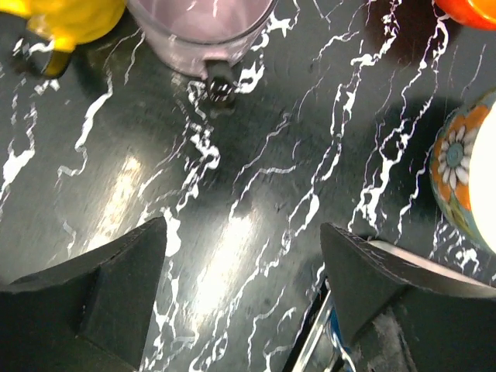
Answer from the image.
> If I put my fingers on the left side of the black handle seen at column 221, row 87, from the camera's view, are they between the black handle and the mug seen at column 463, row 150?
no
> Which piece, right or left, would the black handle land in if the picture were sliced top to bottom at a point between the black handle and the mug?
left
